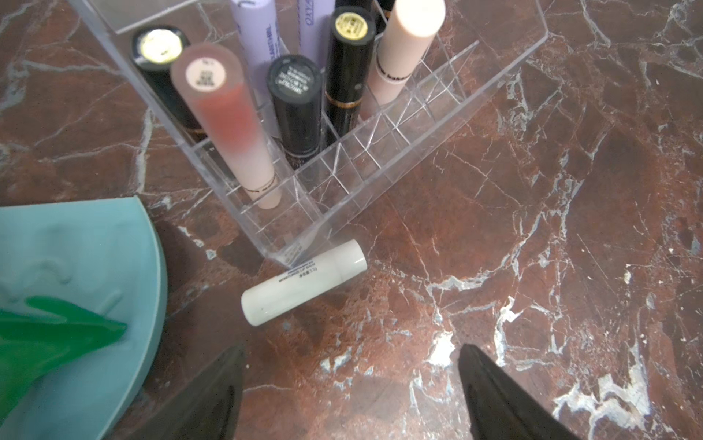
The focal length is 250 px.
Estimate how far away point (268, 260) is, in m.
0.148
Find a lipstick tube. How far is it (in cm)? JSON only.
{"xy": [416, 22], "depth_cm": 8.6}
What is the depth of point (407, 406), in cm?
14.1
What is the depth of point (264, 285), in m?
0.130
